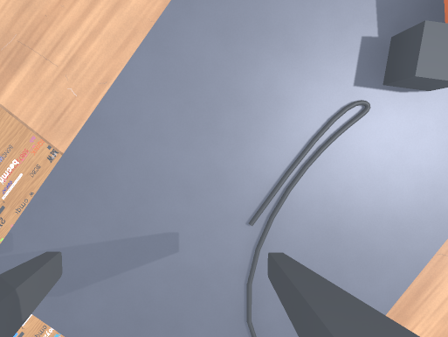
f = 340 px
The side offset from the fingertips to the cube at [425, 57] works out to 13.1 cm to the right.
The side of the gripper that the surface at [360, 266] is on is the right.
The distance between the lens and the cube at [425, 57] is 17.1 cm.
